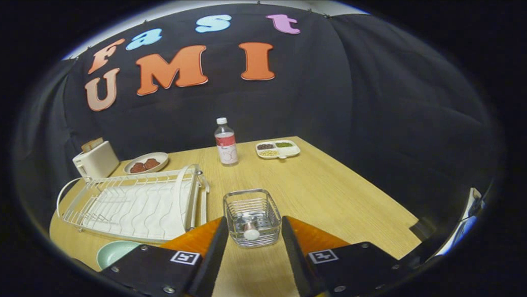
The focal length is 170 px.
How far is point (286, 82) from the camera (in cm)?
63.1
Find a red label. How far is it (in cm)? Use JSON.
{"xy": [226, 141], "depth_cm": 47.6}
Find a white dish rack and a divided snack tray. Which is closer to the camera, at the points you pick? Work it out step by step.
White dish rack: at (131, 207), depth ≈ 33.9 cm
Divided snack tray: at (275, 151), depth ≈ 57.5 cm
Depths: 33.9 < 57.5
Answer: white dish rack
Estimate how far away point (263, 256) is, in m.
0.236
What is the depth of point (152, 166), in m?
0.538
